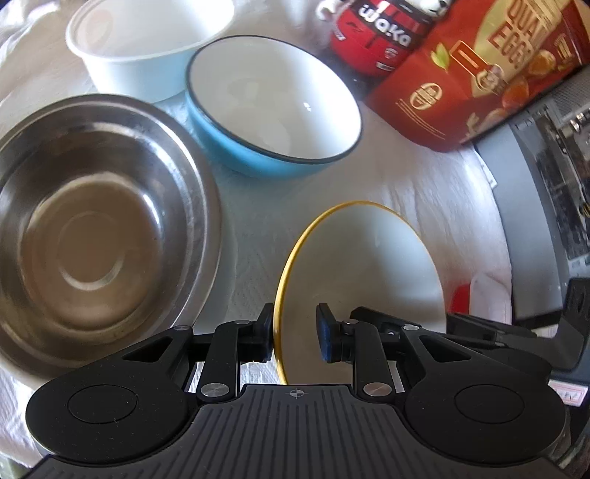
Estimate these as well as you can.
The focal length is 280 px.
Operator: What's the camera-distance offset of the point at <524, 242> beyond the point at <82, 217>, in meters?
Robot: 0.155 metres.
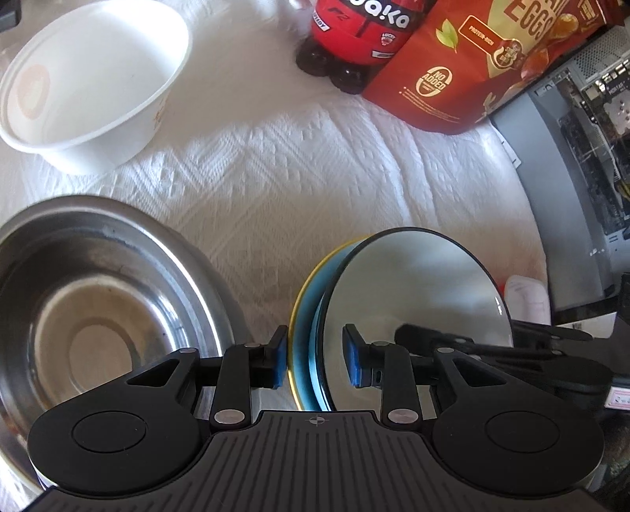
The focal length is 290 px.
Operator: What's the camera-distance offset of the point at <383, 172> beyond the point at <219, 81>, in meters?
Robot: 0.058 metres.
